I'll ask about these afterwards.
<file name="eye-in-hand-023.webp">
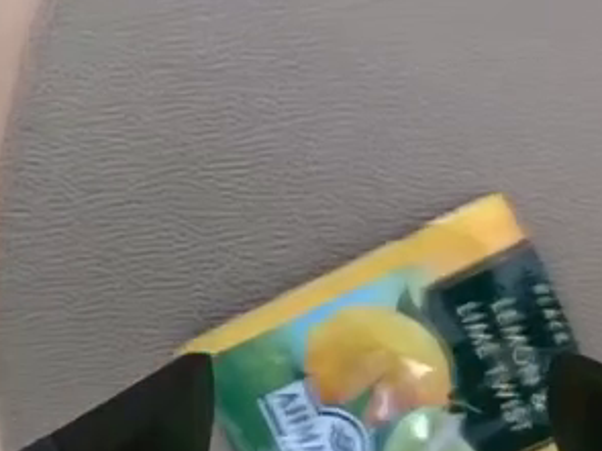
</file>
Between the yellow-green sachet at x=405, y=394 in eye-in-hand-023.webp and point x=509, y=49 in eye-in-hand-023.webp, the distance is 3 inches.
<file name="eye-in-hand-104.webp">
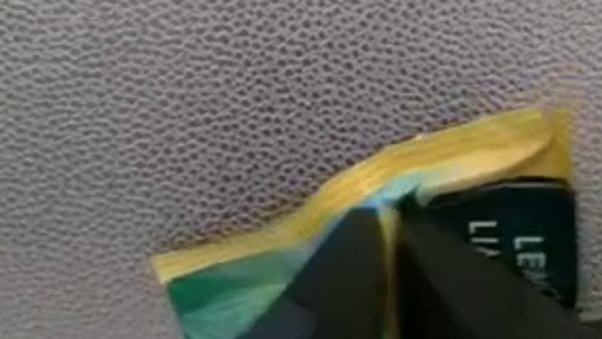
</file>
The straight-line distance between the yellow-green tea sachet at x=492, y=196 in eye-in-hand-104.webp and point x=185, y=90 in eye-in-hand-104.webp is 2 inches.
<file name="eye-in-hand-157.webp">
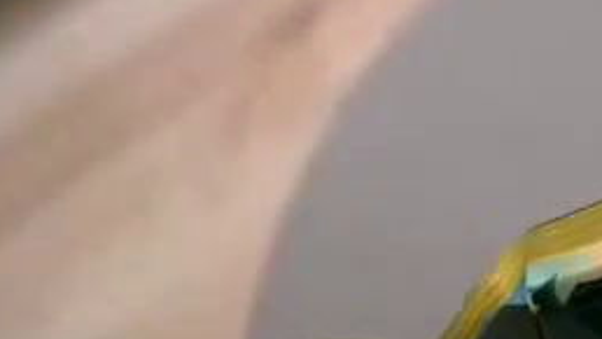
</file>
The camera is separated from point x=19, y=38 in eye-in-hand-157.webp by 10 inches.
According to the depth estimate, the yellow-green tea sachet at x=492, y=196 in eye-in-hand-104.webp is 4 inches from the camera.
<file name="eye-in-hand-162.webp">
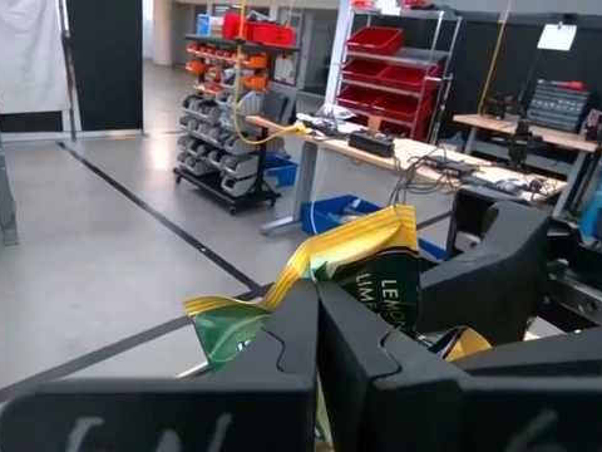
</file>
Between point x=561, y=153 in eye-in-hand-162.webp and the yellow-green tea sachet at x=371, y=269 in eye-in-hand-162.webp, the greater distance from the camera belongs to point x=561, y=153 in eye-in-hand-162.webp.
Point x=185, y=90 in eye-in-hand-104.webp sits 4 inches from the camera.
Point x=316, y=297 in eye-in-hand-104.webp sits 3 inches from the camera.
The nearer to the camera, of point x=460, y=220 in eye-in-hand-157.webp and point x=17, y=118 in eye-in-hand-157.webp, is point x=460, y=220 in eye-in-hand-157.webp.
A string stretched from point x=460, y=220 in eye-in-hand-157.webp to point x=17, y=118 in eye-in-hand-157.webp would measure 5 inches.
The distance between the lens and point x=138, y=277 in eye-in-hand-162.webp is 87 inches.
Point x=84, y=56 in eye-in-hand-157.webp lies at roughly 10 inches from the camera.
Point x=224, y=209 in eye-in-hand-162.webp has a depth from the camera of 127 inches.
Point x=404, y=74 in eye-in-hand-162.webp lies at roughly 182 inches from the camera.
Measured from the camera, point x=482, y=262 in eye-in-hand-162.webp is 6 inches away.
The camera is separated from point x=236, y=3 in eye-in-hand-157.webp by 10 inches.
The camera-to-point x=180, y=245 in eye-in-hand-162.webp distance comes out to 102 inches.
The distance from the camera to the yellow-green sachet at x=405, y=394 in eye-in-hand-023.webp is 5 inches.
